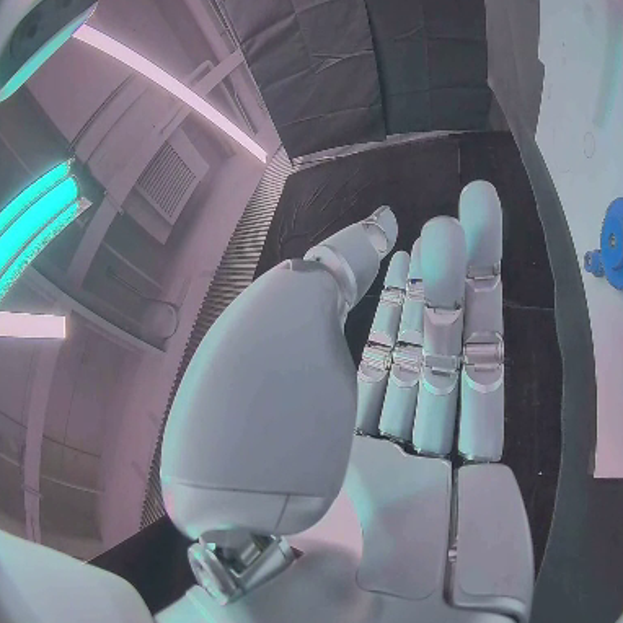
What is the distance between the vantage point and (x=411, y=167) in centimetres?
97.9

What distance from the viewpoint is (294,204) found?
50.38 inches

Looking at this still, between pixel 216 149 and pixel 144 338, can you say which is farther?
pixel 216 149

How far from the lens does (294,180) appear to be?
4.632 ft

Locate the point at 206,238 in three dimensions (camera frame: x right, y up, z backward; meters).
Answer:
(-0.797, 0.430, -1.543)

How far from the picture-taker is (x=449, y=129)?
986mm

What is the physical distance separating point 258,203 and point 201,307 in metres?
0.702

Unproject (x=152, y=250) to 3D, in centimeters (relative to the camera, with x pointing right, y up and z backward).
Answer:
(-121.1, 35.9, -143.0)

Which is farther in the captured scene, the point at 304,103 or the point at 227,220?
the point at 227,220

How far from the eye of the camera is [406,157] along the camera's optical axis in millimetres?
1025

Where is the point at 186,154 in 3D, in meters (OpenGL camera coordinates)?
(-1.083, 1.049, -1.552)

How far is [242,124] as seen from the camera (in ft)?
7.208

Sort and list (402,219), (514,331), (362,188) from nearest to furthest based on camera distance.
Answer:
(514,331)
(402,219)
(362,188)

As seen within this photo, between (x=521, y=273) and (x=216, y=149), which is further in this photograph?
(x=216, y=149)

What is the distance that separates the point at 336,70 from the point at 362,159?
0.442 m

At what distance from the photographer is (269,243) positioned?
122.4cm

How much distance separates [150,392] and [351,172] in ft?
5.480

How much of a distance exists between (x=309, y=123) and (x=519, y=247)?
4.238ft

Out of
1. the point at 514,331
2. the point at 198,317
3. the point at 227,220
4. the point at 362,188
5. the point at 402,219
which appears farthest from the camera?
the point at 227,220

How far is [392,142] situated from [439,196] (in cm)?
51.0

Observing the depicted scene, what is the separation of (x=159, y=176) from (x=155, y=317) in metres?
0.851

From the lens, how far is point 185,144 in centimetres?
152.9

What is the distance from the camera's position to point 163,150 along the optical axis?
1379 mm
